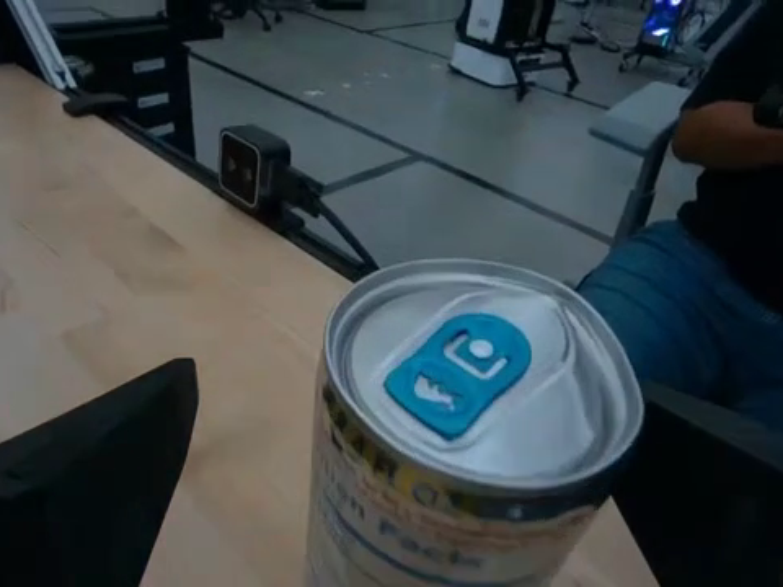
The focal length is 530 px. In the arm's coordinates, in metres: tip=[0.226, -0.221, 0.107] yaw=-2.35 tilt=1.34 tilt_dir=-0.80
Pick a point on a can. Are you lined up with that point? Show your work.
Can: pixel (477, 424)
Where the gripper would land if lowered straight down: (401, 390)
Gap right in the image ≈ 0.008 m
Gap up in the image ≈ -0.026 m
Image right, in the arm's axes = (cos(yaw), sin(yaw)) = (cos(-2.35), sin(-2.35)) = (-0.703, -0.711)
Image up, in the arm's axes = (-sin(yaw), cos(yaw)) = (0.711, -0.703)
Move = gap right * image right + gap up * image up = 0.008 * (-0.703, -0.711) + (-0.026) * (0.711, -0.703) = (-0.024, 0.013) m
Goal = tip + move = (0.226, -0.221) + (-0.024, 0.013) = (0.202, -0.208) m
Length of the move = sqrt((-0.024)^2 + 0.013^2) = 0.027 m
Lined up (within 0.02 m)? 0.027 >= 0.02, so no
